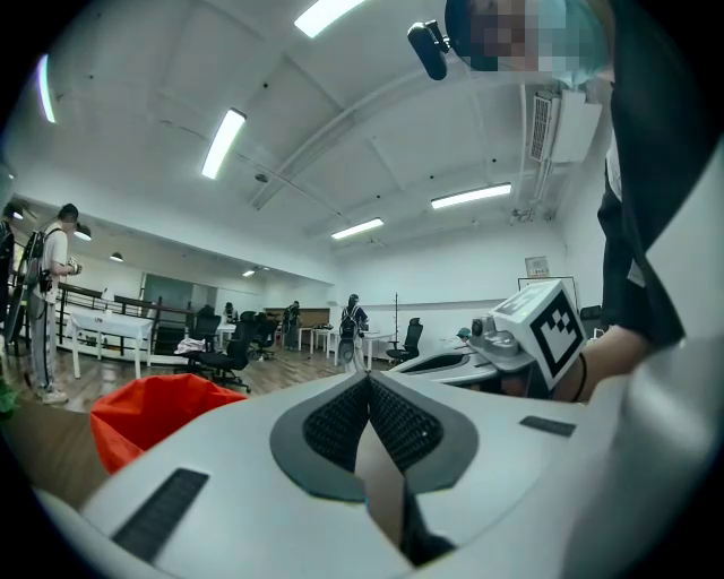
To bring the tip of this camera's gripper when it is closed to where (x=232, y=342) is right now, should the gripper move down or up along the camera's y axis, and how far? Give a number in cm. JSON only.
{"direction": "down", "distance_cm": 68.4}

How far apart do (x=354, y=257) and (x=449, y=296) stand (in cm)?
278.2

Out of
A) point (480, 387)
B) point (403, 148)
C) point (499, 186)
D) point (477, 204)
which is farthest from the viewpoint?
point (477, 204)

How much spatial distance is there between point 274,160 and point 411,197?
2459 millimetres

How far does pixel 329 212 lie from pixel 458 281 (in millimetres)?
3165

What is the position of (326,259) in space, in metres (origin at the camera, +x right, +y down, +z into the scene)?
(-1.059, -0.754, 4.767)

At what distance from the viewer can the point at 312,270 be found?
4363 mm

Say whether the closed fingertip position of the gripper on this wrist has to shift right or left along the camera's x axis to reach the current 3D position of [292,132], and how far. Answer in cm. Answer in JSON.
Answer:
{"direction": "left", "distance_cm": 102.0}

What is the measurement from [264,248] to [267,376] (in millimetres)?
2568

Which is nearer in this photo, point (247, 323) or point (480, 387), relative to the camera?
point (480, 387)

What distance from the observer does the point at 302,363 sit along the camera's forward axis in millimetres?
3513

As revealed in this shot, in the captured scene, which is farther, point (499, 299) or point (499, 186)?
point (499, 299)

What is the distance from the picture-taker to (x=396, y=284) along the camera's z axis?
407.8cm

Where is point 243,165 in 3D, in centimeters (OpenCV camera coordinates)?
(-207.3, -208.8, 223.1)

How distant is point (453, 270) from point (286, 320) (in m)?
4.534

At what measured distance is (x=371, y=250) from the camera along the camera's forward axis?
4614mm

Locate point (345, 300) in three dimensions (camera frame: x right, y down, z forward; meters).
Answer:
(-0.508, 0.405, 4.788)

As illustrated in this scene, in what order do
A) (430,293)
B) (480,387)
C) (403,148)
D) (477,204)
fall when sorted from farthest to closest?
(430,293)
(477,204)
(403,148)
(480,387)

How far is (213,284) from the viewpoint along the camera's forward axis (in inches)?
156.58

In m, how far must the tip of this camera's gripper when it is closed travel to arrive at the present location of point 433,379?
0.059

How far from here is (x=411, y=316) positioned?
12.491 ft

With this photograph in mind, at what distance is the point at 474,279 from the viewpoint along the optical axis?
314.5 cm

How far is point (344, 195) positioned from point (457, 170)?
209.3cm

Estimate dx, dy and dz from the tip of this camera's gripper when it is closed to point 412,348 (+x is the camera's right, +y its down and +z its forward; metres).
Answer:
(0.933, 1.165, 3.011)

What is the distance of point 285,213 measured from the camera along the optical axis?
3.575 meters

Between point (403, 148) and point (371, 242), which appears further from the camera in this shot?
point (371, 242)

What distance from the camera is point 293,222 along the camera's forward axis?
3947 millimetres
